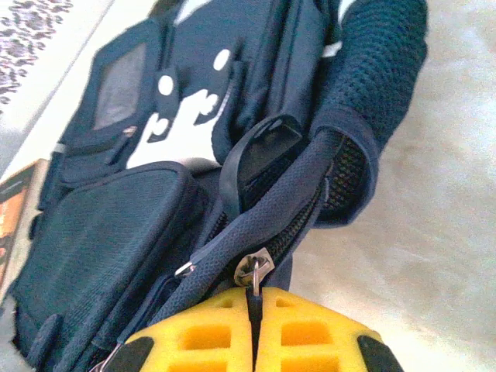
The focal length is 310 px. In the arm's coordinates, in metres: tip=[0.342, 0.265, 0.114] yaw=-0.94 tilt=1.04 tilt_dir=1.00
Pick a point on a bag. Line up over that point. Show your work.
Bag: at (262, 151)
Spot straight below the gripper: (250, 304)
Offset right in the image ≈ 0.012 m
Offset up in the image ≈ 0.044 m
Image right, in the arm's axes = (cos(yaw), sin(yaw)) = (cos(-0.94), sin(-0.94)) = (0.590, -0.808)
Image up, in the arm's axes = (-sin(yaw), cos(yaw)) = (0.808, 0.590)
Move = offset right × image right + offset up × image up = 0.012 × (0.590, -0.808) + 0.044 × (0.808, 0.590) = (0.043, 0.016) m
Target = tip + move = (0.342, 0.265) + (0.043, 0.016) = (0.385, 0.281) m
Distance to move = √(0.043² + 0.016²) = 0.046 m
Already lined up (within 0.02 m)? 0.046 ≥ 0.02, so no
